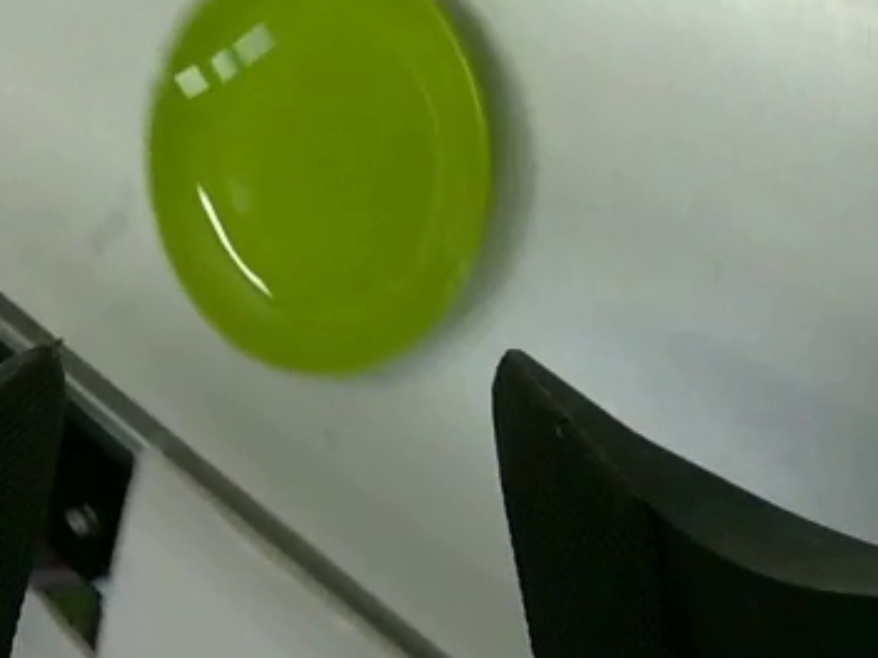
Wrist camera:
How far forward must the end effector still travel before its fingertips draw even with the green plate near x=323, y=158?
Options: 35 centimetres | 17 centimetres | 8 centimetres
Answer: 17 centimetres
